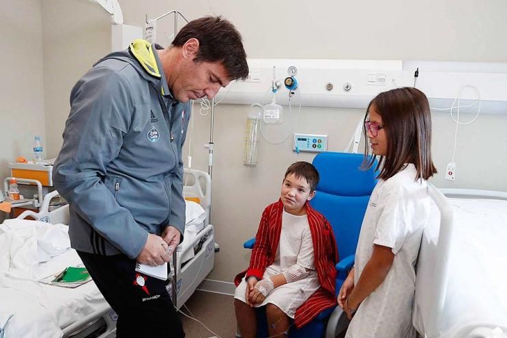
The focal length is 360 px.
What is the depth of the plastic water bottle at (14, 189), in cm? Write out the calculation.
Endpoints: (11, 178), (16, 200)
Actual span ≈ 16.8 cm
Apparent span = sqrt((16 - 11)^2 + (200 - 178)^2) = 23 px
Distance from the camera = focal length * actual span / apparent span = 360 * 16.8 / 23 = 263.0 cm
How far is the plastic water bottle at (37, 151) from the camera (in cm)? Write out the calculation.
Endpoints: (38, 136), (38, 163)
Actual span ≈ 20.5 cm
Apparent span = 163 - 136 = 27 px
Distance from the camera = focal length * actual span / apparent span = 360 * 20.5 / 27 = 273.3 cm
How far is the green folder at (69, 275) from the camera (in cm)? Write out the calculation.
Endpoints: (56, 276), (90, 276)
Actual span ≈ 15.7 cm
Apparent span = 90 - 56 = 34 px
Distance from the camera = focal length * actual span / apparent span = 360 * 15.7 / 34 = 166.2 cm
